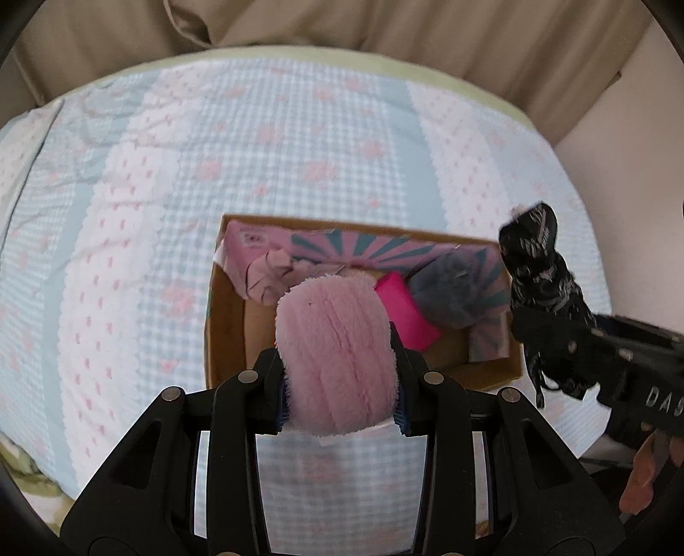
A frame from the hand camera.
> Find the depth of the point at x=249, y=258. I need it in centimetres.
26.2 cm
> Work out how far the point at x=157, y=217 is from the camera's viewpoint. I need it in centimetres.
33.8 cm
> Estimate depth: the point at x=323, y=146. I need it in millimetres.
428 mm
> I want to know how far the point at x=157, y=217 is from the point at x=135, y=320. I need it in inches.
6.5 in
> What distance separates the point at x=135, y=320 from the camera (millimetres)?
275 mm
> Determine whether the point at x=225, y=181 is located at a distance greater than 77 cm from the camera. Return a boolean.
False
